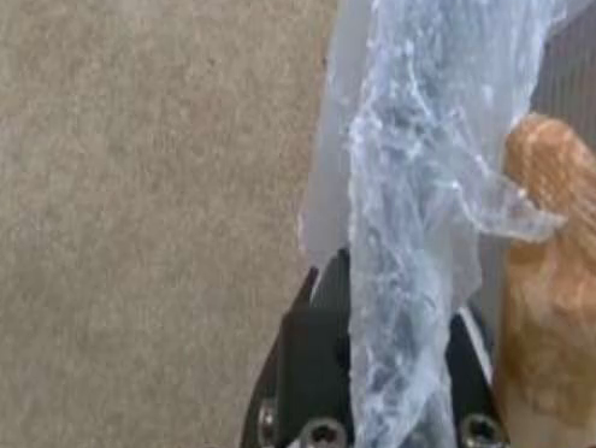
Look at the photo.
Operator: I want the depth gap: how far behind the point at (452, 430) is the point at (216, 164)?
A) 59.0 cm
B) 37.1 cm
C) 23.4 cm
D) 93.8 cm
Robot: B) 37.1 cm
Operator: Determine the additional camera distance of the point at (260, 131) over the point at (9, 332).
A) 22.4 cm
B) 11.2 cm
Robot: B) 11.2 cm
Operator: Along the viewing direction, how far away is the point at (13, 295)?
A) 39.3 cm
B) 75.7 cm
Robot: A) 39.3 cm
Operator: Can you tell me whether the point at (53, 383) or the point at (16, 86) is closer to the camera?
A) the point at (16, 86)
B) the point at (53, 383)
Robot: B) the point at (53, 383)
